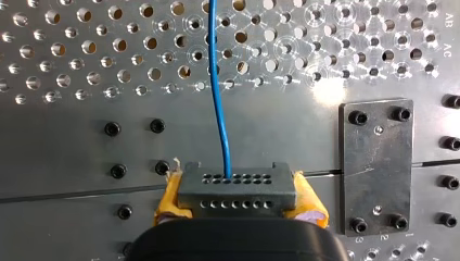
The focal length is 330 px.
width across the small bolted metal plate at (375, 137) ... 4.9cm
nearer the camera, the small bolted metal plate at (375, 137) or the dark grey rectangular connector at (256, 194) ... the dark grey rectangular connector
the small bolted metal plate at (375, 137) long side ... 9.9cm
